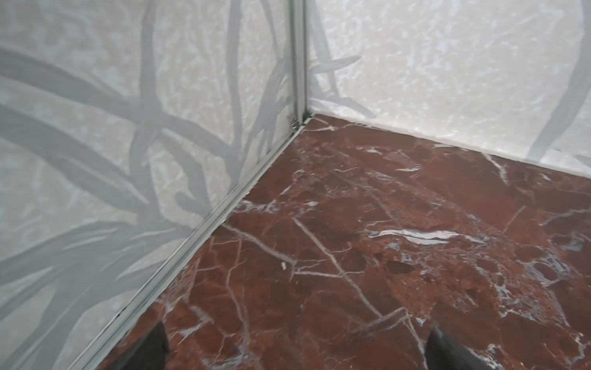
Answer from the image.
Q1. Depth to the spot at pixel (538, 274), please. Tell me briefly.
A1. Approximately 10.5 inches.

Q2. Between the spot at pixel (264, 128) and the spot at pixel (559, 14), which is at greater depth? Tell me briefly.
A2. The spot at pixel (264, 128) is more distant.

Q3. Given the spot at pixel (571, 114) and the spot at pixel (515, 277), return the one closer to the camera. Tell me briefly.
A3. The spot at pixel (515, 277) is nearer the lens.

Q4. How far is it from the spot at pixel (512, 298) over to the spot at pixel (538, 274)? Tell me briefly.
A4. Just about 1.7 inches.

